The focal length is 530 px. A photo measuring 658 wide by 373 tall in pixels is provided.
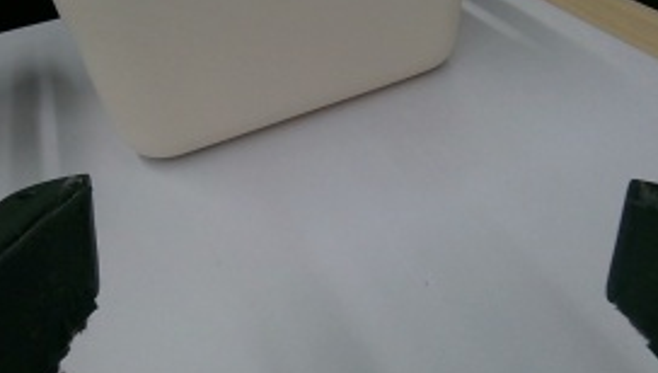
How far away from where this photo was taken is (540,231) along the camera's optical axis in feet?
0.893

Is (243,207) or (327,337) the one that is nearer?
(327,337)

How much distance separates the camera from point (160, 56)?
10.64 inches

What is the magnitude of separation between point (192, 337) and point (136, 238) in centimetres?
7.5

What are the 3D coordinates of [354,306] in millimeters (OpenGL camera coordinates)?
(11, -55, -248)

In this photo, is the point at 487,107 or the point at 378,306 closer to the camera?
the point at 378,306

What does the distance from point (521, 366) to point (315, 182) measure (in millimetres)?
143

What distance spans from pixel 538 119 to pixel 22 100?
14.85 inches

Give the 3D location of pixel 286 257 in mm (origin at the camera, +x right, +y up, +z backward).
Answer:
(-22, -36, -271)

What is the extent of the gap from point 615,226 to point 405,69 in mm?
160

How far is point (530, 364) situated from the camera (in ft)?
0.733

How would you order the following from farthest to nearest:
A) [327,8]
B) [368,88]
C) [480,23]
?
[480,23] > [368,88] > [327,8]

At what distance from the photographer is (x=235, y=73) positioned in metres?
0.297

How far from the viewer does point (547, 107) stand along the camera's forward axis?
340mm

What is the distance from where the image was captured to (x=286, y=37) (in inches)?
11.68

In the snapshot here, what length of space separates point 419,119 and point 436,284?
12.5 centimetres

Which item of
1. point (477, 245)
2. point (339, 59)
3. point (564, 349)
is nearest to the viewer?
point (564, 349)

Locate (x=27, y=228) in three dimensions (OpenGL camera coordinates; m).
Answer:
(-0.037, -0.005, -0.062)

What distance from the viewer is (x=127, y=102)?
0.941 feet

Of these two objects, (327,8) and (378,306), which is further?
(327,8)

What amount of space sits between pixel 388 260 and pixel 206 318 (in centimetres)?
9.2

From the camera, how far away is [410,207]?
0.951 ft

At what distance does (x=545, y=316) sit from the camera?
23.8 centimetres
